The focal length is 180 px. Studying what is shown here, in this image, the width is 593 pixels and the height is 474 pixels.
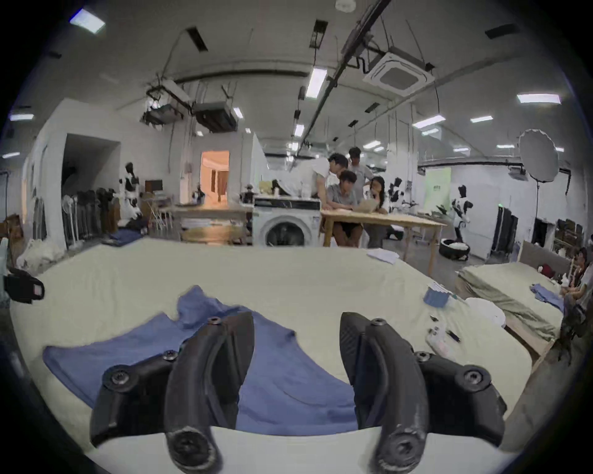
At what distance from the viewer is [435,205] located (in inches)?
149.07

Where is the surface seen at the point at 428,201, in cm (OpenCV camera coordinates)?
(379.5, -102.4, 408.2)

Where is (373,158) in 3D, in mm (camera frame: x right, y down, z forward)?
(3691, -3791, 7410)

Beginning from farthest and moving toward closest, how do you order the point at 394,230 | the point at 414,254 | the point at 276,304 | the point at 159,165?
the point at 159,165
the point at 394,230
the point at 414,254
the point at 276,304

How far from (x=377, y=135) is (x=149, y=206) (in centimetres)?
867.8

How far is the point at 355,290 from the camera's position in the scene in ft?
1.935

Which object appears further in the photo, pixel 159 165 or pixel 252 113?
pixel 252 113

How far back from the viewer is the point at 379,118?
5517 mm

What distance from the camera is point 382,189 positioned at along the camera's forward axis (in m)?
2.215

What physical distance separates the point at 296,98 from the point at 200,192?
5980 millimetres

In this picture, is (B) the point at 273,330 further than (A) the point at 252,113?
No

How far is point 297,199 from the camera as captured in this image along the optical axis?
1459 millimetres

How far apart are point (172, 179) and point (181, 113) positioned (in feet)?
7.613

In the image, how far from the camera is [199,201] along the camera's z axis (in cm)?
326.6

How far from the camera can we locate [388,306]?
0.487m

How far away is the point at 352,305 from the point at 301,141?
8726mm

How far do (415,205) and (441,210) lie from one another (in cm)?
91.8

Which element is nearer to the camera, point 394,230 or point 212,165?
point 394,230

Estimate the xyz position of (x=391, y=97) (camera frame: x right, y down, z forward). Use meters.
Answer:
(3.662, -5.392, 4.724)

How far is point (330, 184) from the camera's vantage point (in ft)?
7.467

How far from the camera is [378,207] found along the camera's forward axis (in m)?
2.270

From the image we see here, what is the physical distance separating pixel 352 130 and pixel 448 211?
7.321 m

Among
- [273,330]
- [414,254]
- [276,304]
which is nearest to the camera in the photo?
[273,330]
